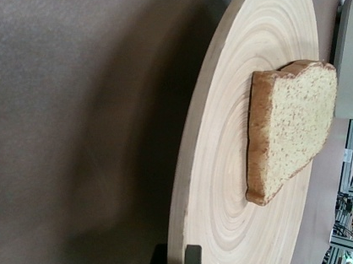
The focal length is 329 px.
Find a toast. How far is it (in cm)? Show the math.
Pixel: (288, 128)
Edge pixels: (283, 184), (296, 60)
Apparent size = √((296 - 283)² + (184 - 60)²) = 125 px
Real size ≈ 11.2 cm
Depth = focal length × real size / apparent size = 329 × 11.2 / 125 = 29.5 cm
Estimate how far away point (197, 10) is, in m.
0.20
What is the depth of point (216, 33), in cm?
15.4
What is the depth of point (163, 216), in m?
0.21
